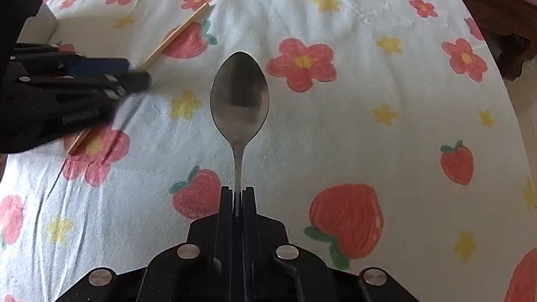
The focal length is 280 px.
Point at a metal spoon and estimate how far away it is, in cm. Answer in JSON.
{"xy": [239, 98], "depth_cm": 13.6}
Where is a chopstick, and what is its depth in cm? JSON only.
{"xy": [177, 32], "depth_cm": 25.0}
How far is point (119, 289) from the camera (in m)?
0.067
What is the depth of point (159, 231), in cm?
17.1
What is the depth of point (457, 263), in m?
0.129
